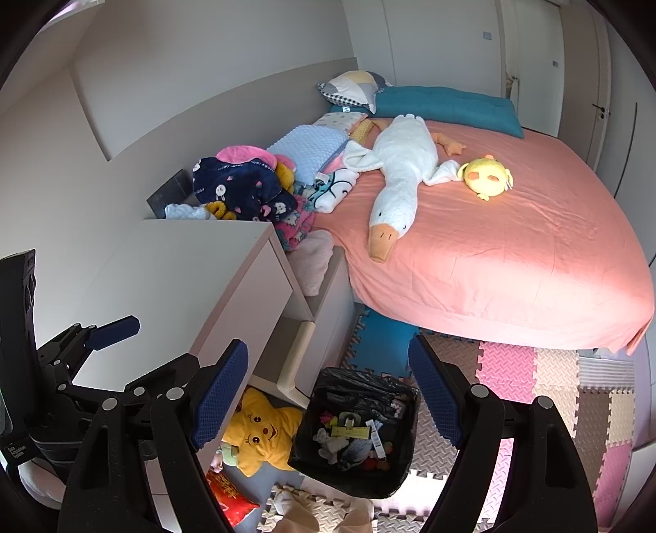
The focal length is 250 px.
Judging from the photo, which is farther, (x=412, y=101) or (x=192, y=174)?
(x=412, y=101)

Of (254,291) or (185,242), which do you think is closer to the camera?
(254,291)

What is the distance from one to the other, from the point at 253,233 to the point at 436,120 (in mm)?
1642

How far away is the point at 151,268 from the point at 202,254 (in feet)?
0.458

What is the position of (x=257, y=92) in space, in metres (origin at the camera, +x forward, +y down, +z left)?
(0.907, -0.855, 0.330)

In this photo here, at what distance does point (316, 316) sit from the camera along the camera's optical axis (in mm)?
677

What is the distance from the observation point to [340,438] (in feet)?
2.462

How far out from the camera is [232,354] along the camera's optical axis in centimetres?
9.9

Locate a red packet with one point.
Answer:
(230, 496)

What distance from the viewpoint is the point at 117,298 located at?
0.385m

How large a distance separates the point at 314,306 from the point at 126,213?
2.048 ft

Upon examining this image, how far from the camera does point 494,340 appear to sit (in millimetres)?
848

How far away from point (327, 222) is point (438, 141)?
0.831 meters

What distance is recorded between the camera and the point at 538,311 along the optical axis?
63.9 cm

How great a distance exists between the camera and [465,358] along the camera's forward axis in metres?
0.884

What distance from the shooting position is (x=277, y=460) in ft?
2.403

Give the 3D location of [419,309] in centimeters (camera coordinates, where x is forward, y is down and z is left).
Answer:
(88.5, 12.6, -33.9)

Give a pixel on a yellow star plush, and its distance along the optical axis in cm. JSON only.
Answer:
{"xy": [258, 431], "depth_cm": 75.6}

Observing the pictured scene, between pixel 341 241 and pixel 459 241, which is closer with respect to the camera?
pixel 459 241
